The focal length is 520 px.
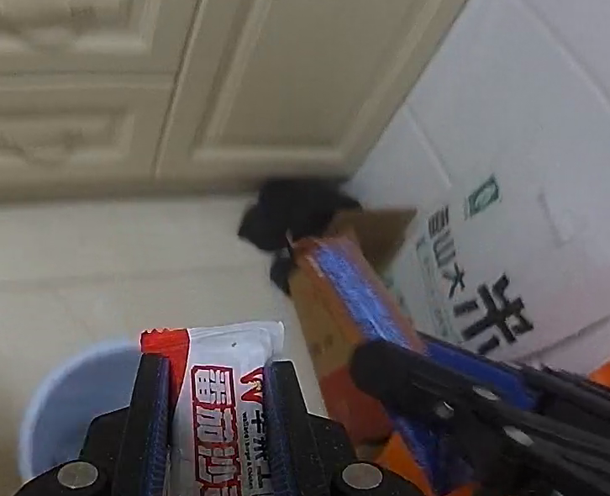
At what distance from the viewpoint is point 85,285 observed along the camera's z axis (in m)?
0.709

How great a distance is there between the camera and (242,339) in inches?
4.98

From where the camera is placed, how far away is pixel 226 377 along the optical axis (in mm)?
117

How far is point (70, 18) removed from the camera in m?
0.356

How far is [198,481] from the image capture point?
0.313 ft

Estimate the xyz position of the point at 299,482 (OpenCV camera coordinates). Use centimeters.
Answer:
(0.0, 3.8, 8.1)

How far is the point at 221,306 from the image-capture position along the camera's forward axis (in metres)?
0.738

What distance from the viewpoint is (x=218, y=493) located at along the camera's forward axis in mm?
94

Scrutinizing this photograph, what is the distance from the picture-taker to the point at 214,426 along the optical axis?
0.347 feet

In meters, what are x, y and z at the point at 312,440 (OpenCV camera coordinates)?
(0.002, 0.035, 0.093)

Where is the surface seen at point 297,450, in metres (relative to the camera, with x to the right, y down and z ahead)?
(0.000, 0.036, 0.089)

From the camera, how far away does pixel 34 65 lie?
1.265 feet
